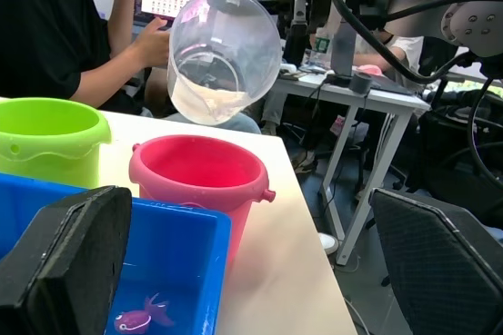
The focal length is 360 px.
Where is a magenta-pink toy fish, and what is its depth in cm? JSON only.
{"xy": [132, 322], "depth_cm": 22.7}
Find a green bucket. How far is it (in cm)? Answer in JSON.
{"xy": [55, 147], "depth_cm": 28.4}
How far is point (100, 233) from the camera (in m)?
0.073
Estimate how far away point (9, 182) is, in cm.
24.5
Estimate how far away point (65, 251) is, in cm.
6.1
